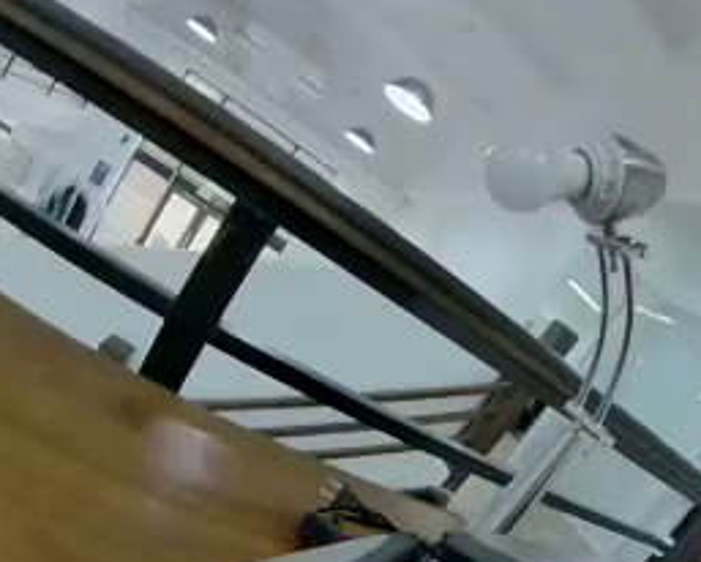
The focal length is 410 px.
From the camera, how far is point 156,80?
42.8cm

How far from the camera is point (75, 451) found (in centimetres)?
28.2

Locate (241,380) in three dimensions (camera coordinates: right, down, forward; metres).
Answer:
(-0.557, 0.490, 2.039)

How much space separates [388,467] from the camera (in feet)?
7.367

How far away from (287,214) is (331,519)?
331 mm

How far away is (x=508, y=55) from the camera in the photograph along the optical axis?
11.737 feet

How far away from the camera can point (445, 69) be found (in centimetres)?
433.7

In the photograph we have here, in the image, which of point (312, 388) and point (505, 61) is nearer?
point (312, 388)

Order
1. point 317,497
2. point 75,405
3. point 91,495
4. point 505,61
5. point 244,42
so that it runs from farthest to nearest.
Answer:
1. point 244,42
2. point 505,61
3. point 317,497
4. point 75,405
5. point 91,495

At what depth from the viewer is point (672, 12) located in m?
2.051

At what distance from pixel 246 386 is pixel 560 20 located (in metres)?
3.538

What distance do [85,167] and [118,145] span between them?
606 mm

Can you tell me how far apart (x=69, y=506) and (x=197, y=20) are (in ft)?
21.126

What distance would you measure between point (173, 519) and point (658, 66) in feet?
12.425

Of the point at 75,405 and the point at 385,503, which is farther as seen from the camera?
the point at 385,503

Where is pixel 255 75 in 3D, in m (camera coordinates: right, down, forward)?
(-1.455, -3.039, 5.943)

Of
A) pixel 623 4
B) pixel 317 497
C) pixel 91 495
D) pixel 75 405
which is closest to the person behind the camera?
pixel 91 495

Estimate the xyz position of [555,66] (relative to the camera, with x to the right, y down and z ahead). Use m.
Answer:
(1.772, -2.015, 3.299)

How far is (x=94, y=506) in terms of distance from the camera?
245mm

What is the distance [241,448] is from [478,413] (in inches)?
83.70

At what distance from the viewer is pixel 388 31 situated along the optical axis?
4.400 meters

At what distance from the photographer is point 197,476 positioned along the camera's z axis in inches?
13.56

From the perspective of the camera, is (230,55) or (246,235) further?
(230,55)
